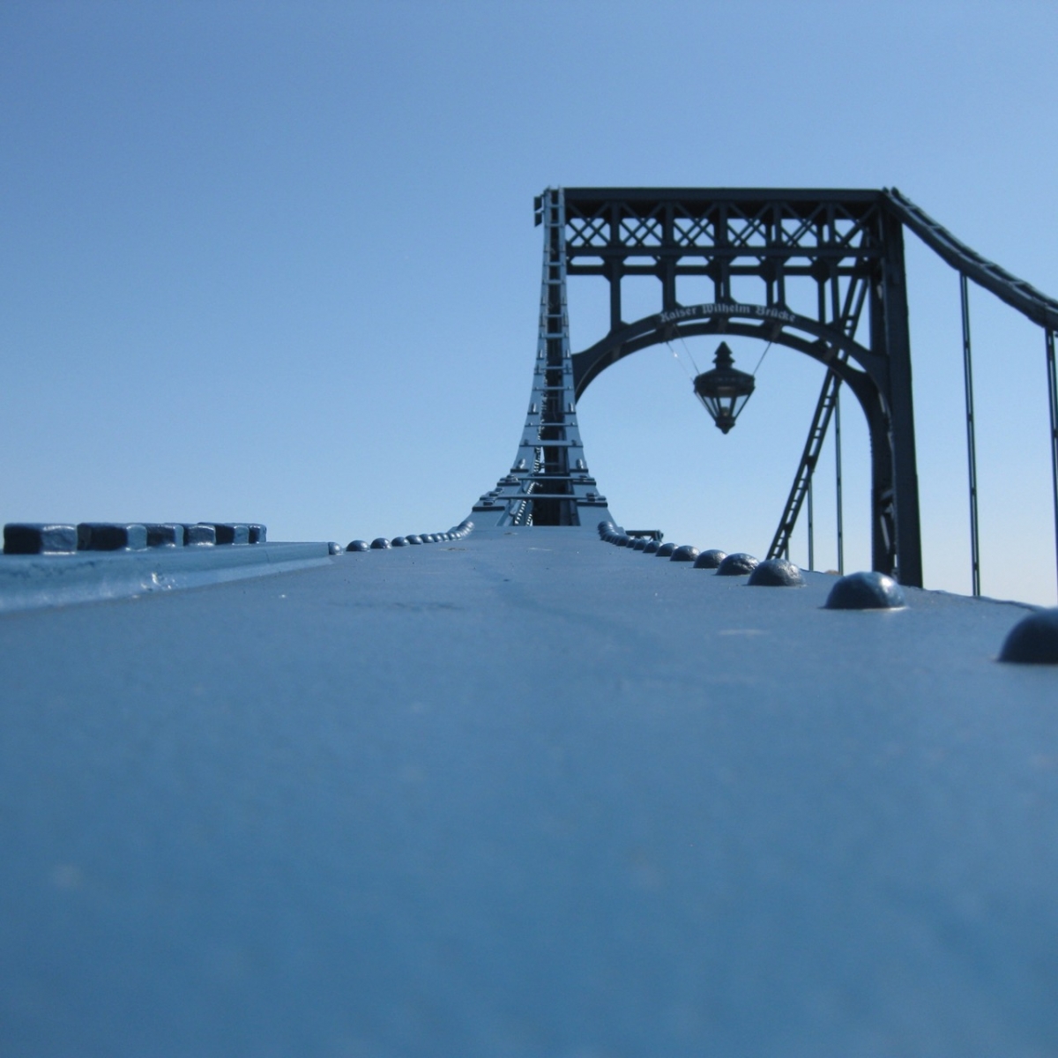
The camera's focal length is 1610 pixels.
Straight-line distance, the raised metal block at (111, 536) to the steel bolt at (866, 592): 39 centimeters.
Measured from the camera, the raised metal block at (111, 536) is 86 centimeters away.
Judging from the image, the steel bolt at (866, 592) is about 4 centimeters long.
